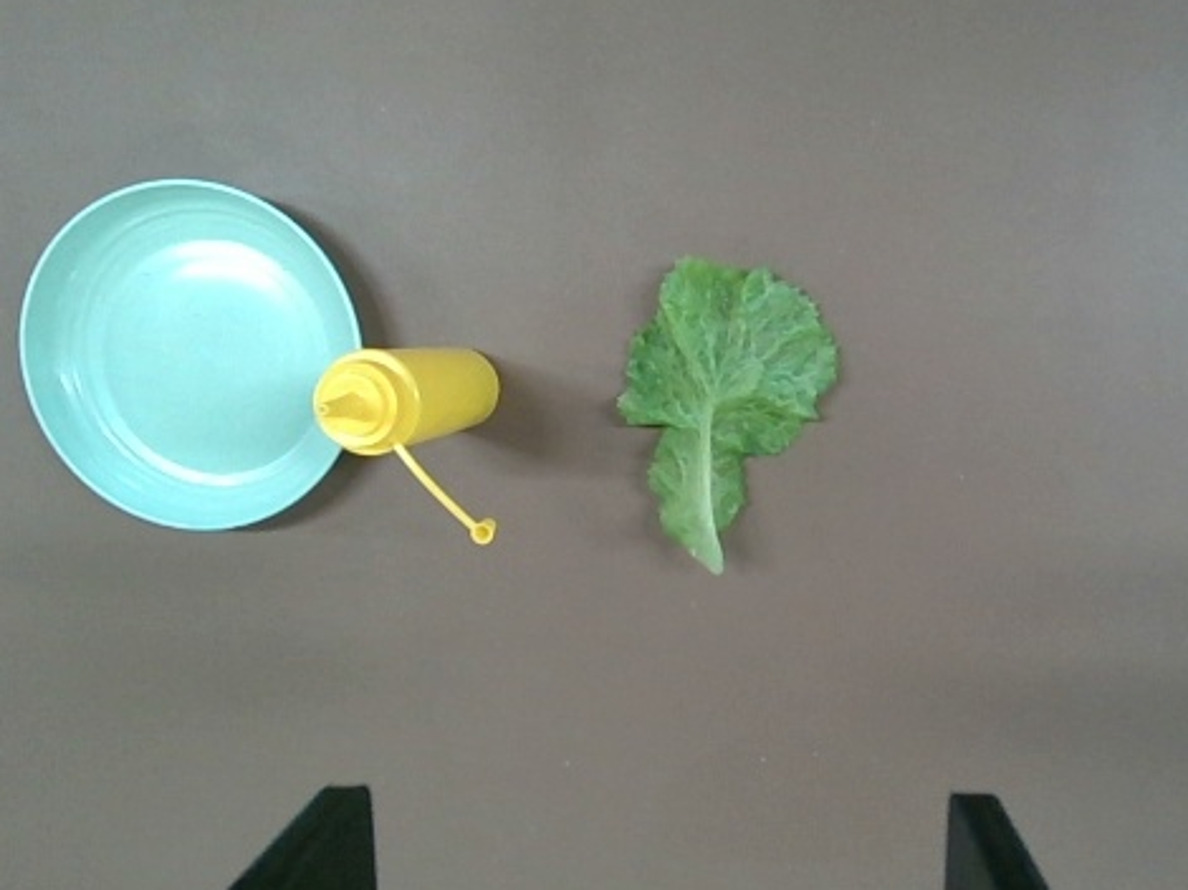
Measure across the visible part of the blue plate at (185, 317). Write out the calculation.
Real size ≈ 19.8 cm
Edge pixels: (153, 522), (219, 185)
Size in the image = √((219 − 153)² + (522 − 185)²) = 343 px
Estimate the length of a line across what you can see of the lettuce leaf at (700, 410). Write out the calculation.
Real size ≈ 14.0 cm
Edge pixels: (652, 489), (781, 281)
Size in the image = √((781 − 652)² + (489 − 281)²) = 245 px
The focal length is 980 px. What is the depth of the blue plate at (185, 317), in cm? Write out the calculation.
Depth = focal length × real size / size in the image = 980 × 19.8 / 343 = 56.6 cm
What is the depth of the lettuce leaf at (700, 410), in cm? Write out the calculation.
Depth = focal length × real size / size in the image = 980 × 14.0 / 245 = 56.0 cm
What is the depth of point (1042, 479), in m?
0.571
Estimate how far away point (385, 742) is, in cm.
60.6
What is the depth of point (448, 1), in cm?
54.5
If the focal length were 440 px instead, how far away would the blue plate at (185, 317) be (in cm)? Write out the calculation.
Depth = focal length × real size / size in the image = 440 × 19.8 / 343 = 25.4 cm
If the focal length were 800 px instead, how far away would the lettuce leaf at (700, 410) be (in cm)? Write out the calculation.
Depth = focal length × real size / size in the image = 800 × 14.0 / 245 = 45.7 cm
